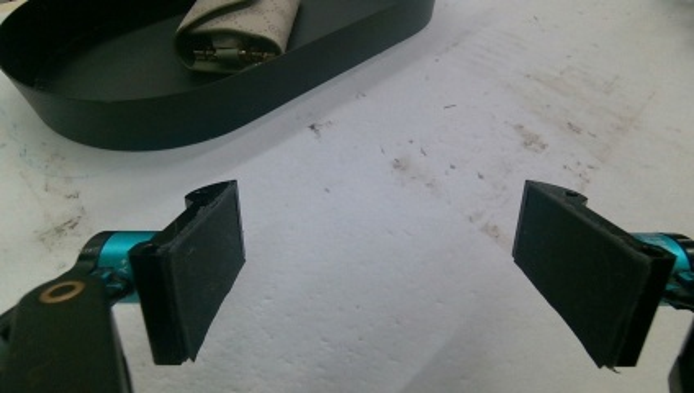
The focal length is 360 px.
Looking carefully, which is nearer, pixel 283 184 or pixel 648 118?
pixel 283 184

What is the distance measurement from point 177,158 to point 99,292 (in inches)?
4.76

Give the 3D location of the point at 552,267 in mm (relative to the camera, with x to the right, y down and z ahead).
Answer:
(51, 18, 87)

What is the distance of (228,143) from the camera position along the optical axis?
0.586 feet

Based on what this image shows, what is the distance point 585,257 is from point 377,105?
14.9 centimetres

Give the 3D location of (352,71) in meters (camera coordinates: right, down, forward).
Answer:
(0.005, -0.080, 0.227)

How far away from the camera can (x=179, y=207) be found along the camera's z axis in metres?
0.152

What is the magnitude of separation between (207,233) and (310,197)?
79 mm

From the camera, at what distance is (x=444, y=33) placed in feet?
0.890

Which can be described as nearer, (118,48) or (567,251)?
(567,251)

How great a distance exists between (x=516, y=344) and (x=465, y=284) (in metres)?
0.026

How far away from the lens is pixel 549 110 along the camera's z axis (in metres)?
0.212

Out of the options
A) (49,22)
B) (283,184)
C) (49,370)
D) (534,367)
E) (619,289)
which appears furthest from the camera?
(49,22)

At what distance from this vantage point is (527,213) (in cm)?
9.7

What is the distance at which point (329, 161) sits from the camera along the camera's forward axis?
0.174 metres

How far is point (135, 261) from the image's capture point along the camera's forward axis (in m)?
0.065

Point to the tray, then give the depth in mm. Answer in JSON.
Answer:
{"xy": [247, 115], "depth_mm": 185}

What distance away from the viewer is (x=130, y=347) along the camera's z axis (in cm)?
10.5
